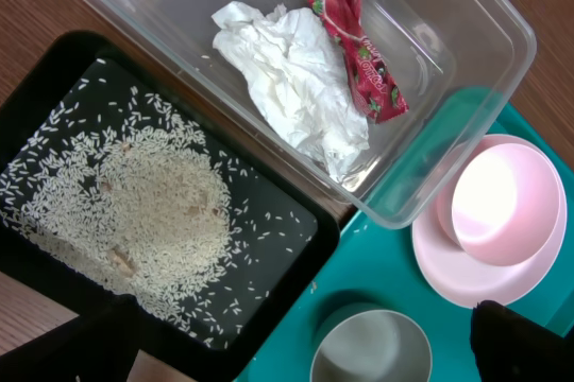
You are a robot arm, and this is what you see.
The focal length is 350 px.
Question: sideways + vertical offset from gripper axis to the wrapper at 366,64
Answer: It's 47 mm right and 42 mm up.

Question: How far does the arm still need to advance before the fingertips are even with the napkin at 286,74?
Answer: That'd be 234 mm.

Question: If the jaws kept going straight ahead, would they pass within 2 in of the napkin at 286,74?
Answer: Yep

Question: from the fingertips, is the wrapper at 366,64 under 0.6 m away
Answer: Yep

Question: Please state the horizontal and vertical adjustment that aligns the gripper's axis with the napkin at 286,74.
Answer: Shift 19 mm left and 33 mm up.

